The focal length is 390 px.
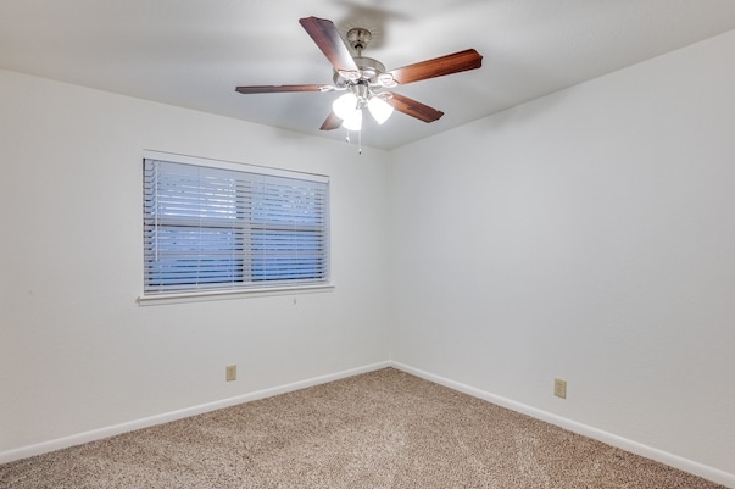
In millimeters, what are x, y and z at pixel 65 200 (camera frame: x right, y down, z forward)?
(-1856, -268, 2384)

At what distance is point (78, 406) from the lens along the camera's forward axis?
2395 millimetres

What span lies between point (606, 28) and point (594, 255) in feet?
4.16

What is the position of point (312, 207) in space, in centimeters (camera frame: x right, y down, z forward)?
(-50, -33, 355)

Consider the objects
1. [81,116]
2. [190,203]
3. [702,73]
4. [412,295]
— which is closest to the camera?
[702,73]

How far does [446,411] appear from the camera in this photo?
2.86 meters

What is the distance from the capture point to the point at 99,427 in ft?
8.05

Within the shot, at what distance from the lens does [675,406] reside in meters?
2.12

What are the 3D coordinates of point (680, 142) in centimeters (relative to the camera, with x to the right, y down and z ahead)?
(168, -55, 212)

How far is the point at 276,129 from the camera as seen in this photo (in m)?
3.27

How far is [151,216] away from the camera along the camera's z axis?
107 inches

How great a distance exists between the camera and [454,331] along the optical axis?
3357 millimetres

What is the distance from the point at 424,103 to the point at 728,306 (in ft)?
6.81

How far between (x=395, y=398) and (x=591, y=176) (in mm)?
2143

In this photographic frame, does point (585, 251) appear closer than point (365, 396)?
Yes

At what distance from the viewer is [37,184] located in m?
2.30

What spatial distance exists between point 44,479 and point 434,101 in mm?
3200

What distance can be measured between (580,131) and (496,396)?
6.51 ft

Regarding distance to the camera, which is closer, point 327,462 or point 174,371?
point 327,462

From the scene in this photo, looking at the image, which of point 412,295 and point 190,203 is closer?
point 190,203

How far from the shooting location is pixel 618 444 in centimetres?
231

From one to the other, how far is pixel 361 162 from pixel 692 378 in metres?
2.92

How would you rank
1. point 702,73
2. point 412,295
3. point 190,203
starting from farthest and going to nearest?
1. point 412,295
2. point 190,203
3. point 702,73
